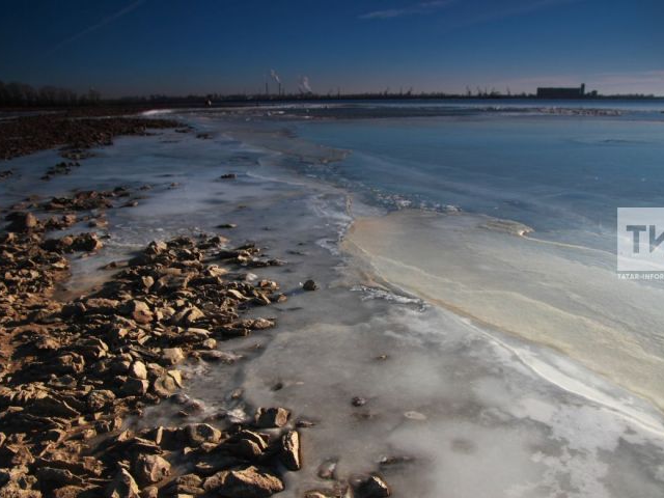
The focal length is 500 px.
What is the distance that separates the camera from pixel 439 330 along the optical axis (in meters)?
3.83

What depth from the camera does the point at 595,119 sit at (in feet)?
121

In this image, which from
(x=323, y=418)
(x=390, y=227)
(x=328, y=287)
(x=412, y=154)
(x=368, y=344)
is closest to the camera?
(x=323, y=418)

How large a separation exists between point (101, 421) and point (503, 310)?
10.1 ft

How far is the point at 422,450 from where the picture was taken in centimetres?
252

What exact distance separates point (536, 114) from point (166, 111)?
4031 cm

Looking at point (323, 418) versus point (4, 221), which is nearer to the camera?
point (323, 418)

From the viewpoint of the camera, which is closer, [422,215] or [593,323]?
[593,323]

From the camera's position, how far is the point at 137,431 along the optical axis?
2.70m

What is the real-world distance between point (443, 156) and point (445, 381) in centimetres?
1235

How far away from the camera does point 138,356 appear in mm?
3337

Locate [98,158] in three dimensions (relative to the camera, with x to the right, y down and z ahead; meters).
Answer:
(-6.96, -2.71, 15.06)

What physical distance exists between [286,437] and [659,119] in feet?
155

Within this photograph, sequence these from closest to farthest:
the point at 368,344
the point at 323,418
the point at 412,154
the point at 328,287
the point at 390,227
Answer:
the point at 323,418
the point at 368,344
the point at 328,287
the point at 390,227
the point at 412,154

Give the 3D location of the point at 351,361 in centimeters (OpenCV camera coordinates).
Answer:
(13, 77, 342)

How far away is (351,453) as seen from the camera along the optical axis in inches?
99.0

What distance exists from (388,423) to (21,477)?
1.77 m

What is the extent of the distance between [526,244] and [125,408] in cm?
474

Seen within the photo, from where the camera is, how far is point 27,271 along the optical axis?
4950 mm

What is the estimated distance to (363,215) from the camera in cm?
760

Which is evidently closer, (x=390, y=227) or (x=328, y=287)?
(x=328, y=287)

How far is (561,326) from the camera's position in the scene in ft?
12.7

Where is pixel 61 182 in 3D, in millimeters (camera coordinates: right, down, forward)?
(-5775, -1431, 10833)
